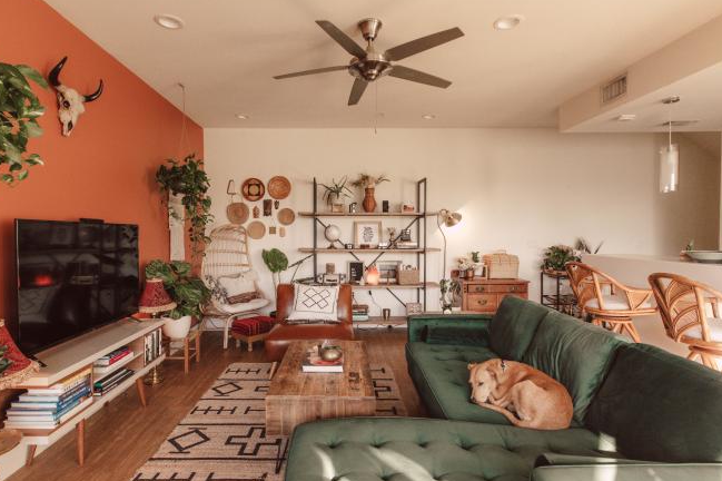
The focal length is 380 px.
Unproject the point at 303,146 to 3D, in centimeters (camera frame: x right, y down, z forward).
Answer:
(-83, -132, 534)

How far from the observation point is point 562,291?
18.6ft

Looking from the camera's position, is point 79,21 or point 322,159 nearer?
point 79,21

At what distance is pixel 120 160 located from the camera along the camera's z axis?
3.14 metres

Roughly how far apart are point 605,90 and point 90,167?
14.9ft

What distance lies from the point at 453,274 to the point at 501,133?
2.11m

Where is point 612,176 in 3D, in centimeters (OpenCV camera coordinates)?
(350, -89, 563)

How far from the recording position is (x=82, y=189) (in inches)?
105

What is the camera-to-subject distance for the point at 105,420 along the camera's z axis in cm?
263

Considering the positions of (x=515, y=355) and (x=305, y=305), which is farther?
(x=305, y=305)

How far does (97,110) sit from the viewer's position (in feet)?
9.33

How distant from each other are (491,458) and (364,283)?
11.6 feet

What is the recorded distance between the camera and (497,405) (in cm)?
202

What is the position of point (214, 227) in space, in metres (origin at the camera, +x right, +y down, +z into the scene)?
(-2.06, -0.18, 5.21)

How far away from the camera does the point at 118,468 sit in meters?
2.11

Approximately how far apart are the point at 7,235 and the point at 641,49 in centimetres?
461

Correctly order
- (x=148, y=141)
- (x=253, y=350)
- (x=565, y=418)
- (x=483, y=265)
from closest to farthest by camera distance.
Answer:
(x=565, y=418), (x=148, y=141), (x=253, y=350), (x=483, y=265)

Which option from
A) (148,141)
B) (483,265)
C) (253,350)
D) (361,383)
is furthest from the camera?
(483,265)

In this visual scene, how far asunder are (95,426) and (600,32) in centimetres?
455

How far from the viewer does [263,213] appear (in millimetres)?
5286

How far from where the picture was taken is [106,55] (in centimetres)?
296

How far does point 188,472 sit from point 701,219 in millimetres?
6955
